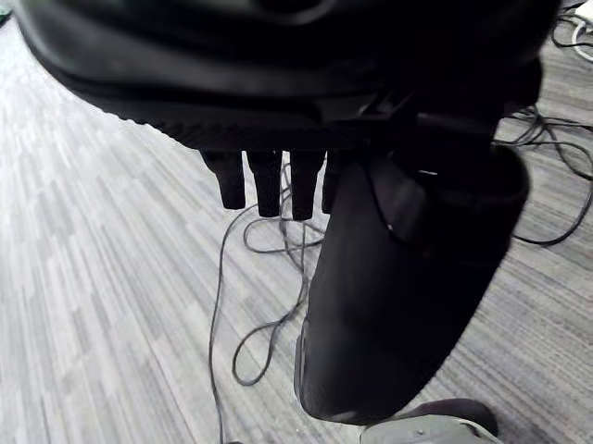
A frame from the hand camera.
* **the surface at (82, 237)–the surface at (54, 150) distance:** 0.745 metres
* **the surface at (99, 125)–the surface at (572, 36) distance:** 1.784 metres
* **the surface at (332, 304)–the surface at (105, 240) distance:** 1.128 metres
* **viewer distance to the surface at (99, 125):** 1.360 metres
* **camera-to-surface at (572, 36) distance:** 0.642 metres
* **the surface at (105, 240) depth from viewpoint:** 0.955 metres
